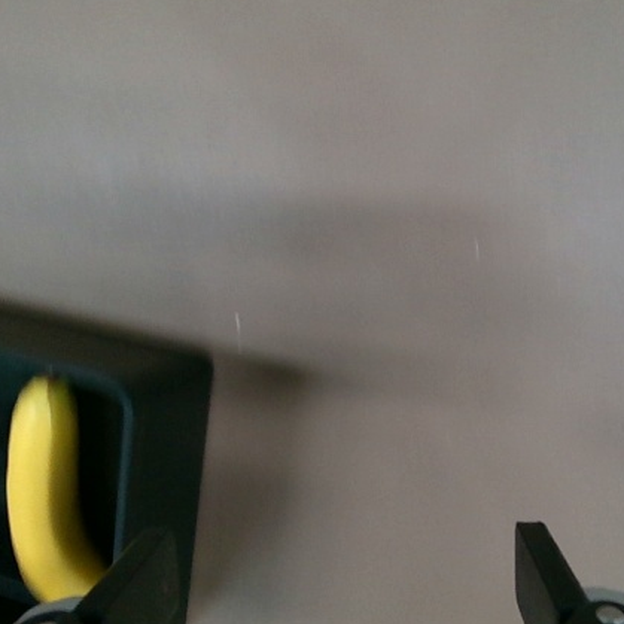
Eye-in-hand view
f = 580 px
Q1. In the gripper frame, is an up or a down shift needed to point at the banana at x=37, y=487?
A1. Down

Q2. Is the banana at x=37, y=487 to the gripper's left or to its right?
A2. Left

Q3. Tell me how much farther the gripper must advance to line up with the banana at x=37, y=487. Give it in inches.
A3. Approx. 7.6 inches

